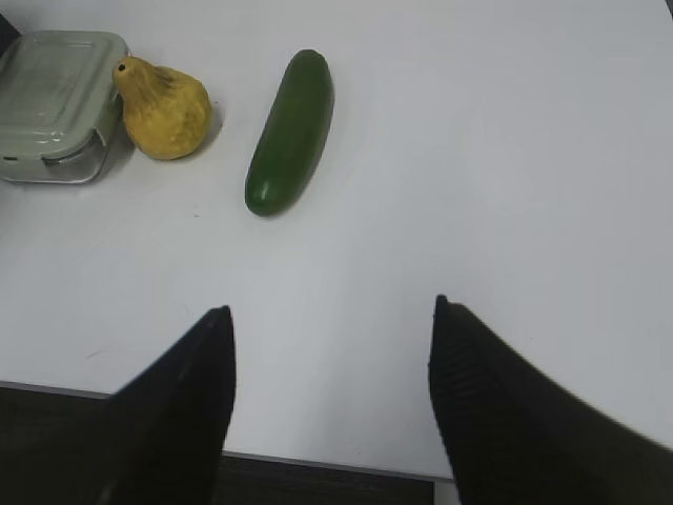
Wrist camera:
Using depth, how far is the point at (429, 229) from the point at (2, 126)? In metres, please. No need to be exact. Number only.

0.32

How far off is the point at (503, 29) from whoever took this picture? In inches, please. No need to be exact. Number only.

21

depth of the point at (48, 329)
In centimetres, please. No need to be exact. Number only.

36

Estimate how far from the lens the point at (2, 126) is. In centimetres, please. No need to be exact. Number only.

38

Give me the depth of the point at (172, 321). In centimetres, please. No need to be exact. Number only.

36

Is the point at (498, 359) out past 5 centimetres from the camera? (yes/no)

Yes

